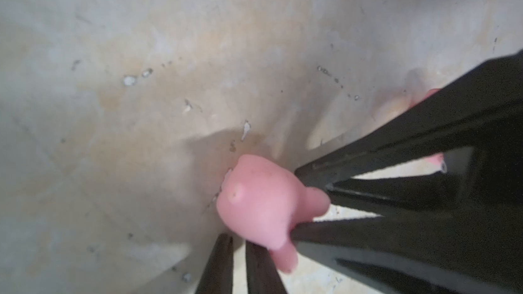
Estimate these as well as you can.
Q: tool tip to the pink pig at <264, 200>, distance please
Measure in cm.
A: Roughly 3.3cm
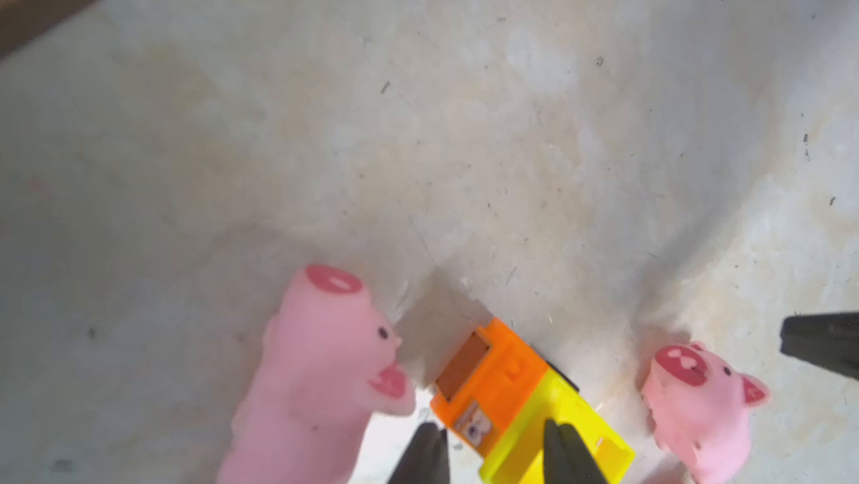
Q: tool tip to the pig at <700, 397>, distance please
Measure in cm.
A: Roughly 7.5cm
